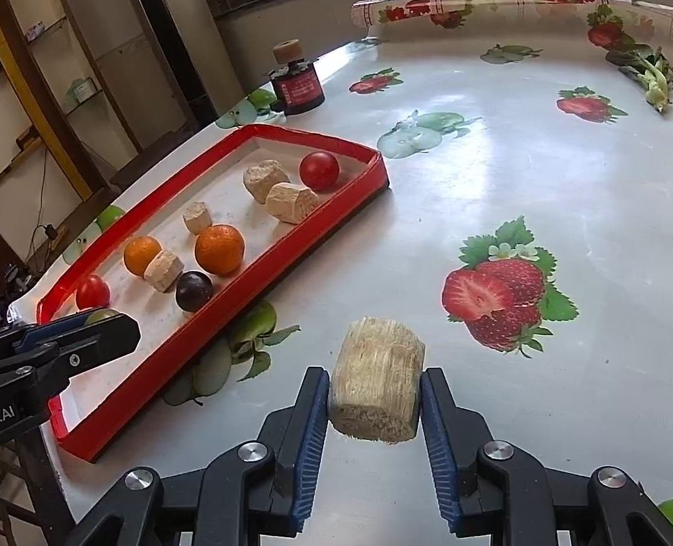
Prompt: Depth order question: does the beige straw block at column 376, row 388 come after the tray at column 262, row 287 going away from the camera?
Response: No.

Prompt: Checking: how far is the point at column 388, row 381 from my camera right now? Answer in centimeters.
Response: About 11.0 centimeters.

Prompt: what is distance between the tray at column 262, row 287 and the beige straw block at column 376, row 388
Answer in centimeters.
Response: My estimate is 14.3 centimeters.

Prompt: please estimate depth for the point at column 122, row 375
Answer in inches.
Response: I'd say 9.3 inches.

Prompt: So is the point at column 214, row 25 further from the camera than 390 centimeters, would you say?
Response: No.

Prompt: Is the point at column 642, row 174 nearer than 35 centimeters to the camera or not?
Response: Yes.

